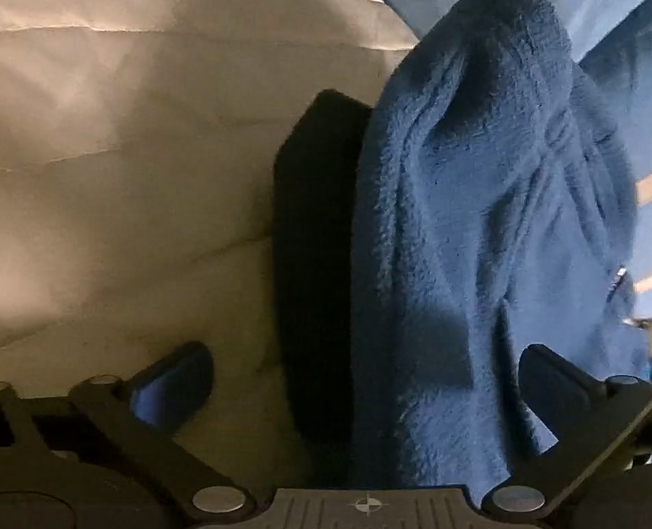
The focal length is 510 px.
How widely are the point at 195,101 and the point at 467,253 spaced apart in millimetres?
106

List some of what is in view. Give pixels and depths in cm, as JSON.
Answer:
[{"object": "quilted grey bedspread", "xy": [32, 107], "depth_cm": 11.1}, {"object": "dark blue fleece garment", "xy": [474, 202], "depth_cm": 16.8}]

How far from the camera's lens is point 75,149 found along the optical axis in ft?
0.39

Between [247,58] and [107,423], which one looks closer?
[107,423]

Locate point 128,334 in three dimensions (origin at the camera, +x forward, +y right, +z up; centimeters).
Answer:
(12.1, -5.1, -1.9)

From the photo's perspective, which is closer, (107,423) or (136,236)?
(107,423)

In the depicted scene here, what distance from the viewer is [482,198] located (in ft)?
0.56

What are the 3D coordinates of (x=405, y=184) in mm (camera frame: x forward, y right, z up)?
(136, 22, 22)

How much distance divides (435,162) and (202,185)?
73 millimetres

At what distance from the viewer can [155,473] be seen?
68 mm

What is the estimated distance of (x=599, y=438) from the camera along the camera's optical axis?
0.07 meters

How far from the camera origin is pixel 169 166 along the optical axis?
5.70 inches

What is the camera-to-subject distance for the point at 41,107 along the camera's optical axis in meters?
0.11

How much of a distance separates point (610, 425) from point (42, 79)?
0.15m

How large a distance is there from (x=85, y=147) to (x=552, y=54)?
0.16 m

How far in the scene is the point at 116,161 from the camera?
13.0 centimetres

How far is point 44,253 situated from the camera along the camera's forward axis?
10.8 centimetres

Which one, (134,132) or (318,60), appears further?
(318,60)
